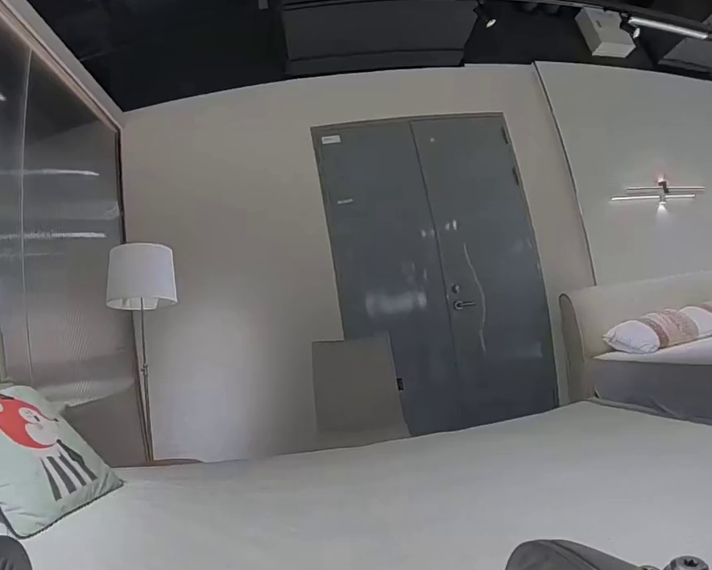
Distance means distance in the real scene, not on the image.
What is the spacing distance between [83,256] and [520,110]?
320.4 centimetres

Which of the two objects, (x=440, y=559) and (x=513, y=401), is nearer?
(x=440, y=559)

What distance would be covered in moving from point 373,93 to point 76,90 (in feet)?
6.665

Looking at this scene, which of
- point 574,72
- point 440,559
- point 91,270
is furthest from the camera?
point 574,72

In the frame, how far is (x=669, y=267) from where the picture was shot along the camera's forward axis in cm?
320.5

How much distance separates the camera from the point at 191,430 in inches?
105.88

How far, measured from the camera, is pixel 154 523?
0.740 meters

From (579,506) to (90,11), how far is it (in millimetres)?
4275

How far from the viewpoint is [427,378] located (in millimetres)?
2954

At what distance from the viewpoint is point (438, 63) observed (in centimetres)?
324.5

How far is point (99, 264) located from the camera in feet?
7.917

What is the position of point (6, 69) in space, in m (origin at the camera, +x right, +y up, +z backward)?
(-1.557, 1.070, -1.563)

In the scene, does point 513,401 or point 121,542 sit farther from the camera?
point 513,401

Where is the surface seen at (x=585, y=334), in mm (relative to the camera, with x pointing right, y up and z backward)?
(1539, -292, -2842)

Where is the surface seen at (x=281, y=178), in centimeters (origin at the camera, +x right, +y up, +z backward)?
(-48.9, 72.8, -303.8)

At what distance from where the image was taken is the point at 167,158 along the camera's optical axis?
2.995m

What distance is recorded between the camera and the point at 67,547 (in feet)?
1.965

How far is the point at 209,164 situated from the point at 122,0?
170.0 centimetres

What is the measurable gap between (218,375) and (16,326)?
56.86 inches

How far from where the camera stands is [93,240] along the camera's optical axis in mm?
2386

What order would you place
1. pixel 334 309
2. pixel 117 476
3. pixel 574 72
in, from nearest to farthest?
pixel 117 476
pixel 334 309
pixel 574 72

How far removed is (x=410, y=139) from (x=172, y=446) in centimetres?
264.9

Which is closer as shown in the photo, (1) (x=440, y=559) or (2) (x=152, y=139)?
(1) (x=440, y=559)
